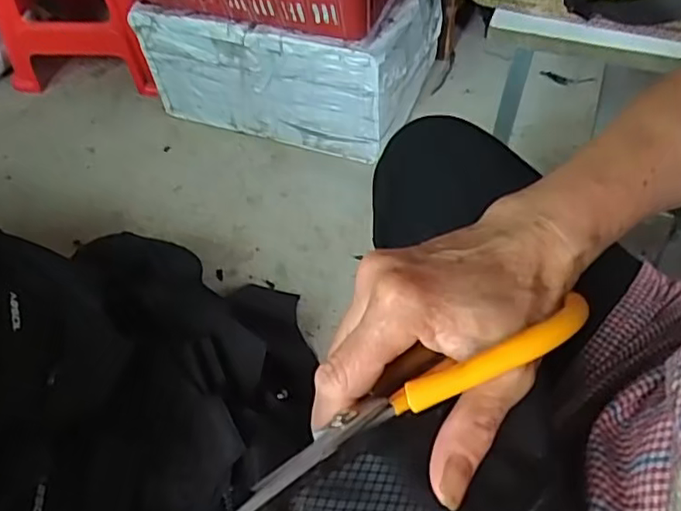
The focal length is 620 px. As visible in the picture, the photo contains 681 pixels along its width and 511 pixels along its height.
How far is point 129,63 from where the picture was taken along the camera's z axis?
1.201 metres

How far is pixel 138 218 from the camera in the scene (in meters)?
1.086

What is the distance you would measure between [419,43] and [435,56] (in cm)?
14.2

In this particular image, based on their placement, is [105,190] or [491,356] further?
[105,190]

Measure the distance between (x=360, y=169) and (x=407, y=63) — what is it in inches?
7.95

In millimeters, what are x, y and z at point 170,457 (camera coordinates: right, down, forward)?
(-200, 238, 728)

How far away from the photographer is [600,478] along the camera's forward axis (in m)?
0.283

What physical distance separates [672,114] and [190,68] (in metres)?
0.933

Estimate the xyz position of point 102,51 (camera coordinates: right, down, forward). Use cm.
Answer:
(-45.0, -38.5, 118.6)

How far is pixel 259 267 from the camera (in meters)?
1.008

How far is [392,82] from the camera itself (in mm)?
1021

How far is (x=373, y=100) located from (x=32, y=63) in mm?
701

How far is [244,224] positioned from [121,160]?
29.3cm

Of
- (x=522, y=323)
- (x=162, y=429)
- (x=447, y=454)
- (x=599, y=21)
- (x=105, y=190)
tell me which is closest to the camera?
(x=447, y=454)

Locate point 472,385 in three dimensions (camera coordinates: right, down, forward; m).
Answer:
(0.049, 0.049, 0.231)

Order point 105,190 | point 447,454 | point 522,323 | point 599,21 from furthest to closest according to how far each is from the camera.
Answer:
point 105,190
point 599,21
point 522,323
point 447,454

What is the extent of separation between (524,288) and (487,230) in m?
0.035

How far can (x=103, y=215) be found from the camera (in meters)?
1.087

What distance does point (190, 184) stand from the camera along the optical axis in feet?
3.670

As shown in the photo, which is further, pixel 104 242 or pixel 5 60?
pixel 5 60

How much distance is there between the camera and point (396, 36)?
1.015 m

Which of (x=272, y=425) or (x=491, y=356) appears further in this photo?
(x=272, y=425)

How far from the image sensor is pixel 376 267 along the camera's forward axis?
258 mm
